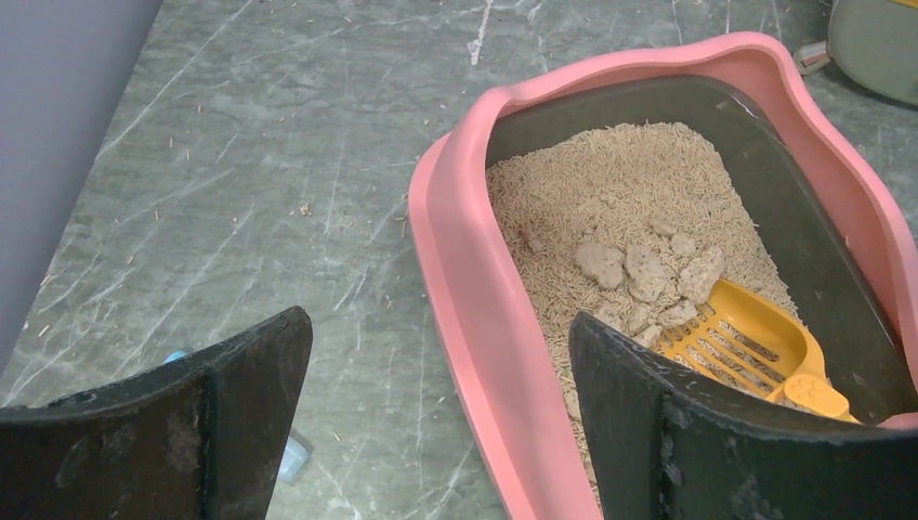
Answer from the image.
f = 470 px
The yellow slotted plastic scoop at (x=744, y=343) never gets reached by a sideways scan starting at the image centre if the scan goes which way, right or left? Left
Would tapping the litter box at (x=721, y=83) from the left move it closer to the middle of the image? No
